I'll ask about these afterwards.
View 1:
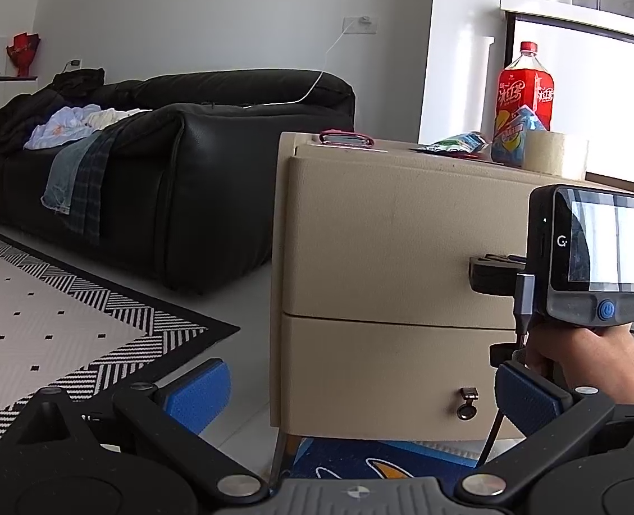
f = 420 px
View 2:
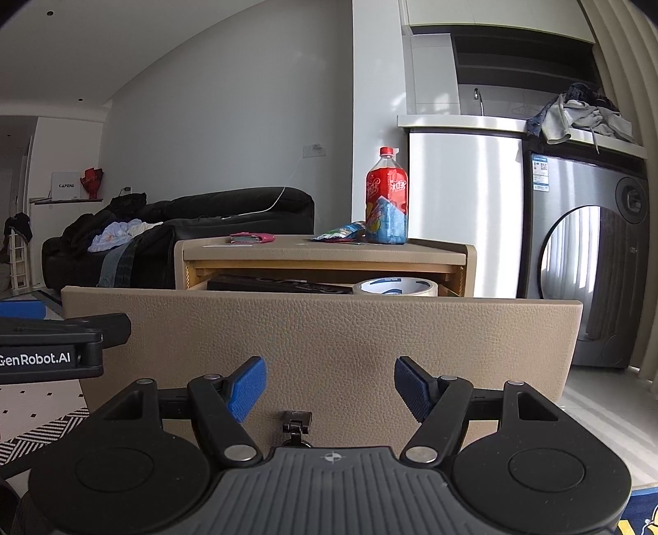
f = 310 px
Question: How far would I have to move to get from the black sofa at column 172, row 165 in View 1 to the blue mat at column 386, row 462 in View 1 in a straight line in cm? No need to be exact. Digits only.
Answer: 77

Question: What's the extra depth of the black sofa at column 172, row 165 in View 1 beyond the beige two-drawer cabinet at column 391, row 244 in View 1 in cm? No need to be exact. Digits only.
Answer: 55

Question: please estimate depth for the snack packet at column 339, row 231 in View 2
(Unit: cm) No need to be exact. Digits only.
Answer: 67

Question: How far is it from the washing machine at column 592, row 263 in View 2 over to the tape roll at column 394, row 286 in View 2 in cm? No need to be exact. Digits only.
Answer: 100

